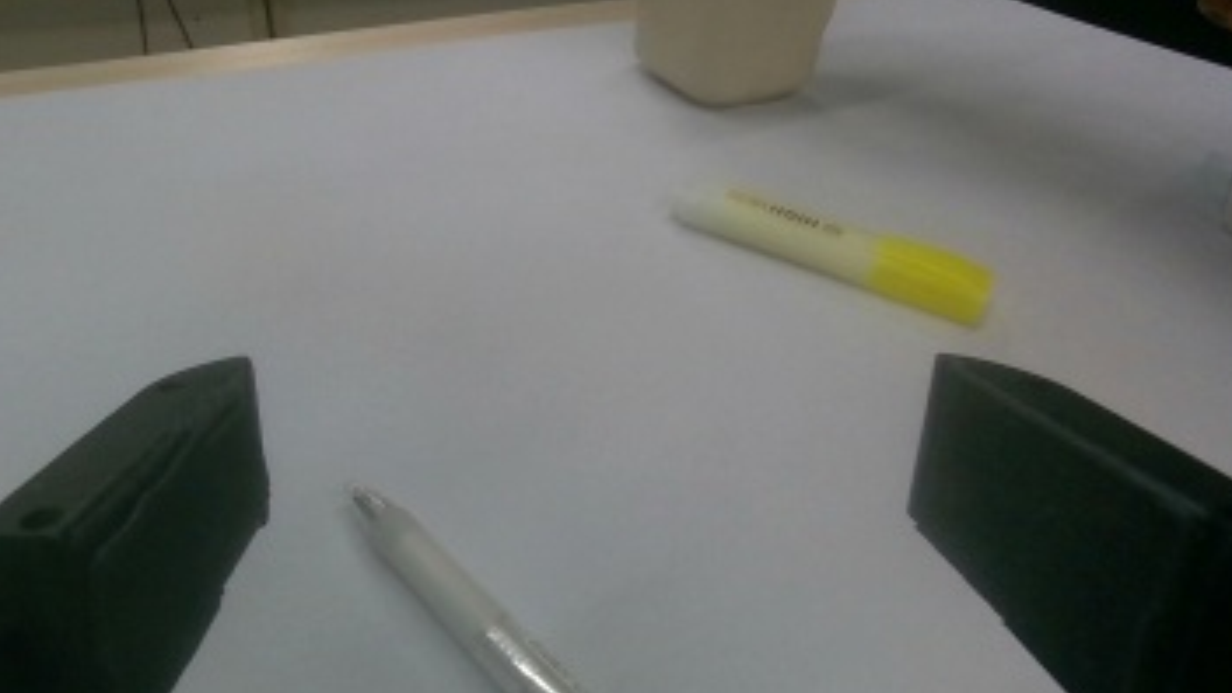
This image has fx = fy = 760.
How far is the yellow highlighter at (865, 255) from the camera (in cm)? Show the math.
Real span ≈ 11.5 cm
Edge pixels: (685, 192), (989, 298)
Apparent span = √((989 - 685)² + (298 - 192)²) = 322 px
Distance from the camera = focal length · real span / apparent span = 760 · 11.5 / 322 = 27.1 cm
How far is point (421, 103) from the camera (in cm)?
38.4
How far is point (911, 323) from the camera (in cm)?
26.9
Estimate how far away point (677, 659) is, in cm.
17.1
